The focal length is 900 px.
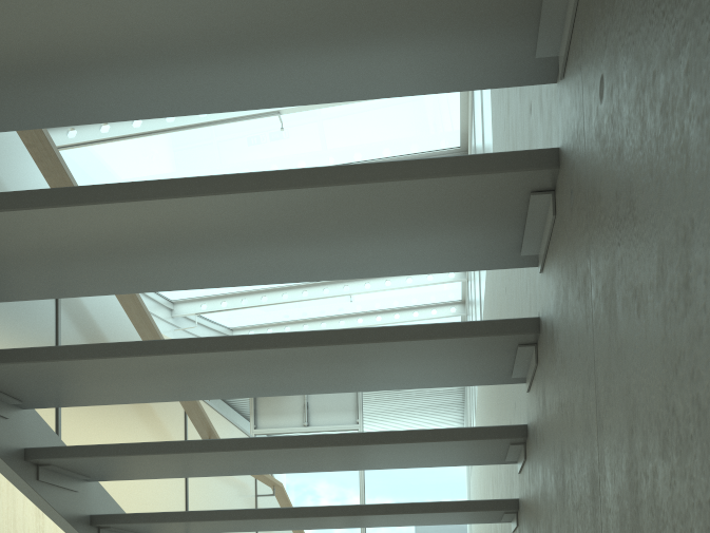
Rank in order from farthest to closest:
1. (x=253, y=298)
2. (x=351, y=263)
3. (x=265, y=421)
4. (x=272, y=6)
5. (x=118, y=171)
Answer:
(x=265, y=421) → (x=253, y=298) → (x=118, y=171) → (x=351, y=263) → (x=272, y=6)

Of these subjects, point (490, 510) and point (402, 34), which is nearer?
point (402, 34)

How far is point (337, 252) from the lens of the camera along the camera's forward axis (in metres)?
2.09

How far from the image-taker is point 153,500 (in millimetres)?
3819

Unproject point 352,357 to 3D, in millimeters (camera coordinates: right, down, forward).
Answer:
(-5, 223, 2294)

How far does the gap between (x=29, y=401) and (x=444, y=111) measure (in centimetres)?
710

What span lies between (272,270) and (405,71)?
2.00ft

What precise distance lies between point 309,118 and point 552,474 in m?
7.51

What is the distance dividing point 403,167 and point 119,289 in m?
0.85

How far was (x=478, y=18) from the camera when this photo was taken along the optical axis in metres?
1.63

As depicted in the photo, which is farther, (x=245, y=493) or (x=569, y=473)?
(x=245, y=493)

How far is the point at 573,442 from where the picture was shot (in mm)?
1541

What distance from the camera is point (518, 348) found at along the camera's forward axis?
2237 millimetres

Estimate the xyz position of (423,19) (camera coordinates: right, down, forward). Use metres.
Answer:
(0.11, -0.38, 1.63)

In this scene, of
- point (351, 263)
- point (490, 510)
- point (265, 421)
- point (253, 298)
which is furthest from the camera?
point (265, 421)

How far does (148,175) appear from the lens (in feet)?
32.3

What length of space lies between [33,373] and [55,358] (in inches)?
5.5

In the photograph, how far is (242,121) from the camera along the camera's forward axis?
907cm

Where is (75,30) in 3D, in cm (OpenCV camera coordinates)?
(-45, -36, 163)

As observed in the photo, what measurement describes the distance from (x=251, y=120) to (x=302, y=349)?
705 cm

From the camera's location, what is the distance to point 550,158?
176cm

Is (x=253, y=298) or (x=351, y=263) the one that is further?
(x=253, y=298)

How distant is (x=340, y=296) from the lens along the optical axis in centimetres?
1333
